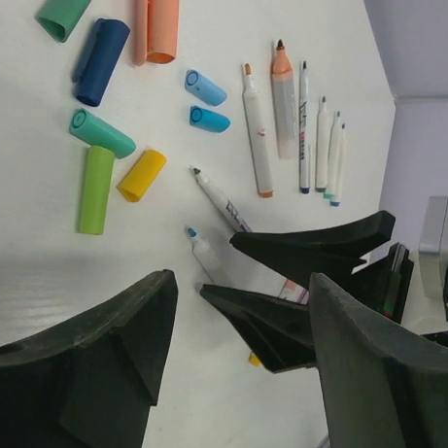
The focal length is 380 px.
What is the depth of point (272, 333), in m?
0.26
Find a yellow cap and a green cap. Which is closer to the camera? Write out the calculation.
Yellow cap: pixel (142, 175), depth ≈ 20.4 cm
Green cap: pixel (98, 165), depth ≈ 17.9 cm
Depths: 17.9 < 20.4
Answer: green cap
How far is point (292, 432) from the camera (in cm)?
53.2
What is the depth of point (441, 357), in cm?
6.7
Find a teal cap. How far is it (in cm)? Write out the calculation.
Position in the image: (87, 126)
Edges: (71, 117), (131, 153)
Size in the image = √((131 - 71)² + (153 - 117)²) = 70 px
Real size ≈ 3.1 cm
Distance from the camera = focal length · real size / size in the image = 380 · 3.1 / 70 = 16.8 cm
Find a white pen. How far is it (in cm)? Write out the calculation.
Position in the image: (256, 126)
Edges: (246, 64), (267, 198)
Size in the image = √((267 - 246)² + (198 - 64)²) = 136 px
Real size ≈ 11.0 cm
Distance from the camera = focal length · real size / size in the image = 380 · 11.0 / 136 = 30.7 cm
